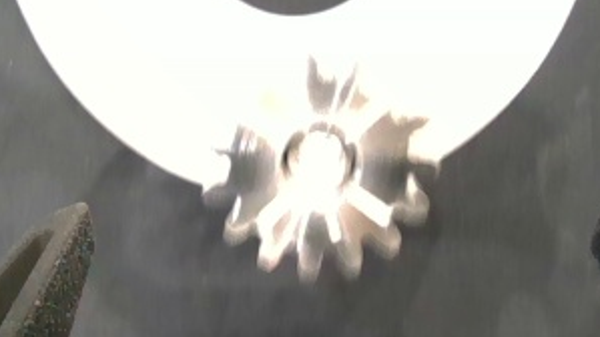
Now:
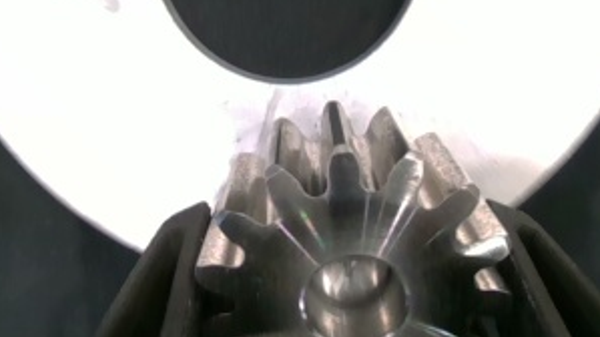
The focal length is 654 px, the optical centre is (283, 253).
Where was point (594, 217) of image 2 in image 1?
[540, 165]
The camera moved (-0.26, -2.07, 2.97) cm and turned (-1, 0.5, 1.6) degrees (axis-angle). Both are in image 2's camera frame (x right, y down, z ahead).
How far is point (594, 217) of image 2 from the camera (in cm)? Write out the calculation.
Same point in image 1: (540, 165)
Lens distortion: small
Corrected for the turn = (540, 165) rotated by (1, -0.5, -1.6) degrees = (531, 147)
Disparity in y = 147 - 217 = -70 px
Pixels from centre = 147 - 253 = -106 px
Depth = (focal length * move down - pixels from centre * move ahead) / disparity = (654 * (-2.07) - (-106) * 2.97) / (-70) = (-1353.78 - (-314.82)) / (-70) = -1038.96 / (-70) = 14.8 cm
